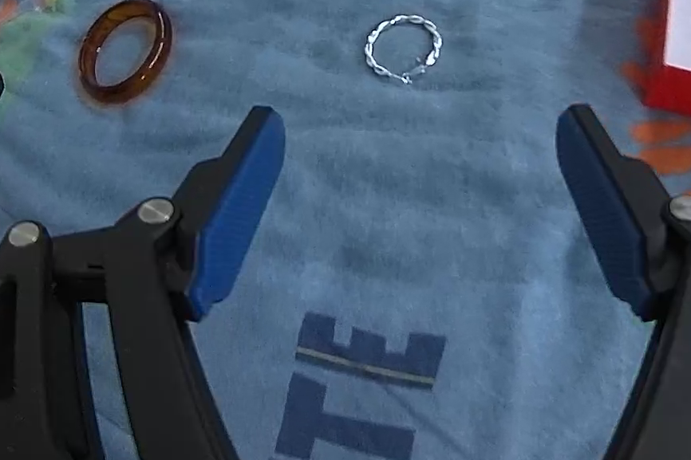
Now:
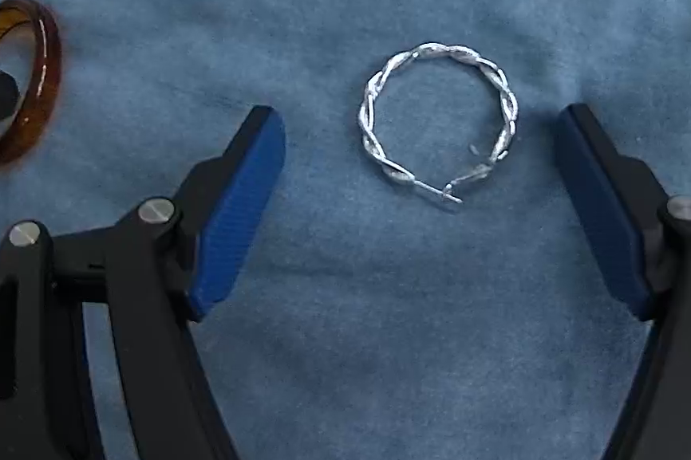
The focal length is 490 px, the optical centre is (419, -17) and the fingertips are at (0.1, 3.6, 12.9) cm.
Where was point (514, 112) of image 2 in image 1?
[439, 43]
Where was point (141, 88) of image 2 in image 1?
[240, 45]
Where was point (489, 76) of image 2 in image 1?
[428, 28]
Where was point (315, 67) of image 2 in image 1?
[342, 28]
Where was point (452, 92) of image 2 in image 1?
[409, 38]
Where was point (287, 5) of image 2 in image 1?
out of view
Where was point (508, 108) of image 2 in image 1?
[436, 41]
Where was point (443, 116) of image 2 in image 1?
[405, 46]
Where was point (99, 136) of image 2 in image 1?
[211, 73]
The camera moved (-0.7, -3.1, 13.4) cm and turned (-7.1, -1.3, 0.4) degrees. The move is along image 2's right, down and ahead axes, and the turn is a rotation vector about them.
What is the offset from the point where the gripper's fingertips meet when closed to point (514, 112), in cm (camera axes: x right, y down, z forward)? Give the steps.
Same point in image 1: (439, 43)
Lens distortion: small
Without the rotation = (439, 43) rotated by (7.1, 1.3, -0.4) degrees = (450, -18)
Shift in y = -18 - 112 = -130 px
Pixels from centre = -18 - (-17) = -1 px
Depth = (focal length · move down - pixels from centre · move ahead) / shift = (490 · (-3.1) - (-1) · 13.4) / (-130) = (-1519 - (-13.4)) / (-130) = -1505.6 / (-130) = 11.6 cm
Right of the camera ≈ 2.3 cm
Down from the camera ≈ 3.2 cm
Offset = (right, down, depth) - fingertips = (2.3, 3.2, 11.6) - (0.1, 3.6, 12.9) = (2.2, -0.4, -1.3) cm
Between the fingers? maybe
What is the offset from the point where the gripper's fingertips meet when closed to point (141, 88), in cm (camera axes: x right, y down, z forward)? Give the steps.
Same point in image 1: (240, 45)
Lens distortion: too large to triangulate
Depth ≈ 13.8 cm
Right of the camera ≈ -9.0 cm
Down from the camera ≈ 3.4 cm
Offset = (right, down, depth) - fingertips = (-9.0, 3.4, 13.8) - (0.1, 3.6, 12.9) = (-9.1, -0.2, 0.9) cm
Between the fingers? no
